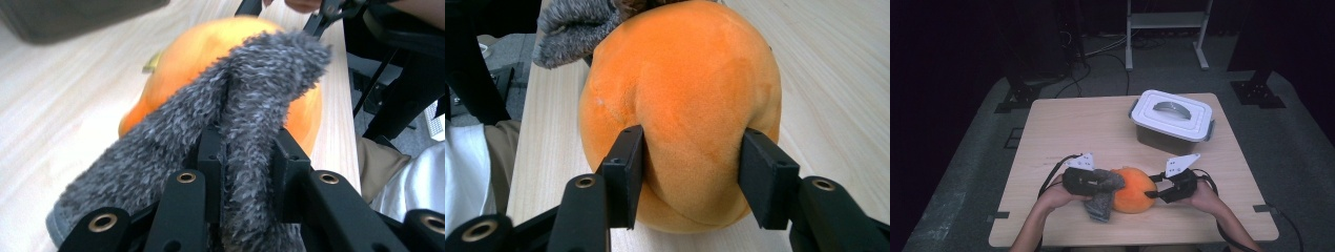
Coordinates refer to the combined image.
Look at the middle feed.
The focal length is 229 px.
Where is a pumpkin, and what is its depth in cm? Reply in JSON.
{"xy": [681, 105], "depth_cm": 8.6}
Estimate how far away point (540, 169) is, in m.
0.19
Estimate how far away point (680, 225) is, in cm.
9.5
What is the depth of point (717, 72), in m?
0.09
